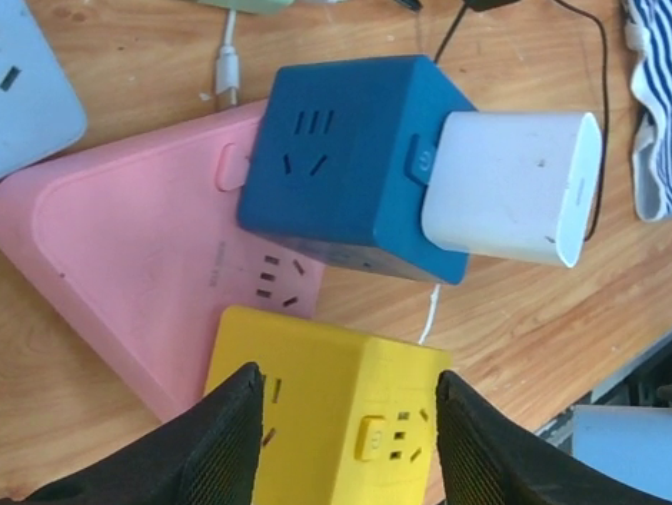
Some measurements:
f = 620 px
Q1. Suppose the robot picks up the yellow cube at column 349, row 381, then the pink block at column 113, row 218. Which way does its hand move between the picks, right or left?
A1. Left.

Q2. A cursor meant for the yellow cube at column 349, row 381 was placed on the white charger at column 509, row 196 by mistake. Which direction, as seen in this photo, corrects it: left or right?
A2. Left.

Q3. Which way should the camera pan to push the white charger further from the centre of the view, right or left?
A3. Left.

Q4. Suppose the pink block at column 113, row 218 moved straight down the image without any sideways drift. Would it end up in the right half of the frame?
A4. No.

